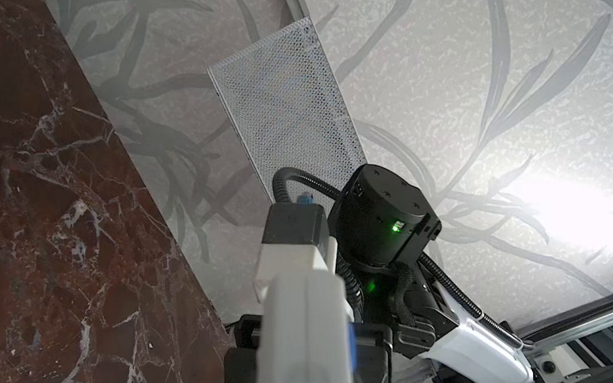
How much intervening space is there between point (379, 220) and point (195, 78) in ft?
1.753

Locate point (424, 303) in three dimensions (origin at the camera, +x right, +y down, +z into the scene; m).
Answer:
(0.097, 0.086, 0.318)

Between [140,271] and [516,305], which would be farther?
[516,305]

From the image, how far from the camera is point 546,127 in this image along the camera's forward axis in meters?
0.724

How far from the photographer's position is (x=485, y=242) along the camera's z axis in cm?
79.3

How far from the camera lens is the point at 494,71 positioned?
69.4cm

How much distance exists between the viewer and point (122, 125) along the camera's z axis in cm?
71.1

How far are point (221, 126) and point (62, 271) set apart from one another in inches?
14.53

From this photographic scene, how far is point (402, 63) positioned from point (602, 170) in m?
0.450

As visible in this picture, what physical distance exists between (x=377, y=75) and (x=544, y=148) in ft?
1.175

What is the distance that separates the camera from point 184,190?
2.470 feet

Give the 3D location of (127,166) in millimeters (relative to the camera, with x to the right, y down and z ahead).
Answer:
(-299, -41, 632)

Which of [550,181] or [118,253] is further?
[550,181]

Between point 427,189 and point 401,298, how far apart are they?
488 mm

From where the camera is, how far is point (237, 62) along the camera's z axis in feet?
1.958

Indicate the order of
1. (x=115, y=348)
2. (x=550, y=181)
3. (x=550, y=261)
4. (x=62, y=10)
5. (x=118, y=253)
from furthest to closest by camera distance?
(x=550, y=261), (x=550, y=181), (x=62, y=10), (x=118, y=253), (x=115, y=348)

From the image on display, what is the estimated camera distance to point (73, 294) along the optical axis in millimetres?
433

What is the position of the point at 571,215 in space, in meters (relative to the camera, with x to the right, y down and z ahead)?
(0.540, 0.043, 0.777)

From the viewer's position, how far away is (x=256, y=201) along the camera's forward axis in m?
0.763

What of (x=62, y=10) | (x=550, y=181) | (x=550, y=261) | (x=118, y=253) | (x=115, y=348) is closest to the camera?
(x=115, y=348)

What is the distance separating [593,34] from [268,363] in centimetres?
85.1

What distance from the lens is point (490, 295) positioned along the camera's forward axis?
0.831 m
